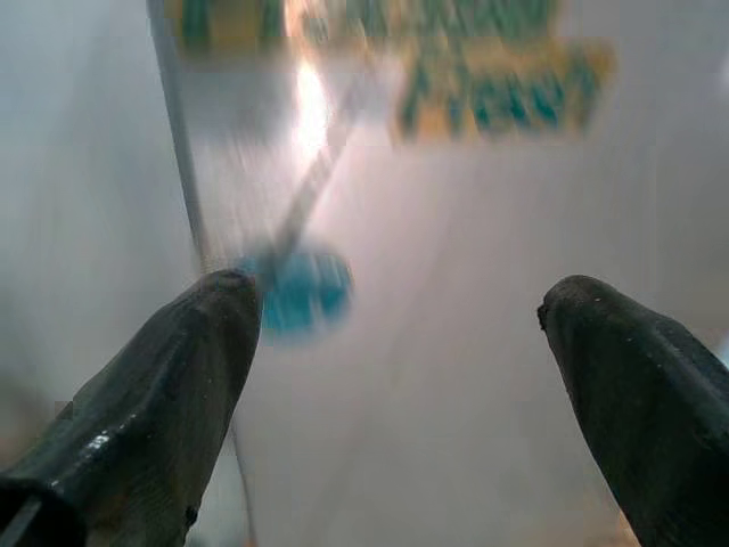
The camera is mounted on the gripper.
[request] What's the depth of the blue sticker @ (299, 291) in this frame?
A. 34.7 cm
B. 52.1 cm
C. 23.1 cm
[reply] C
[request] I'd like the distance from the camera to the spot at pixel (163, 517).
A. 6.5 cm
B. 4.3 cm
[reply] A
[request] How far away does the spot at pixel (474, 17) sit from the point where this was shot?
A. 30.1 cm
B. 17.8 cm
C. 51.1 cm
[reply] B
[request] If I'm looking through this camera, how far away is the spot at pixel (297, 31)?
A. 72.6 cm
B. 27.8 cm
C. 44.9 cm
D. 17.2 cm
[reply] D
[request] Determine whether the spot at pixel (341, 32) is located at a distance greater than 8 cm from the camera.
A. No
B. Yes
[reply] B
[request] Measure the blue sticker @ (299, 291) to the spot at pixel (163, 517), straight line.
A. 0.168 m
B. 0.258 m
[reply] A
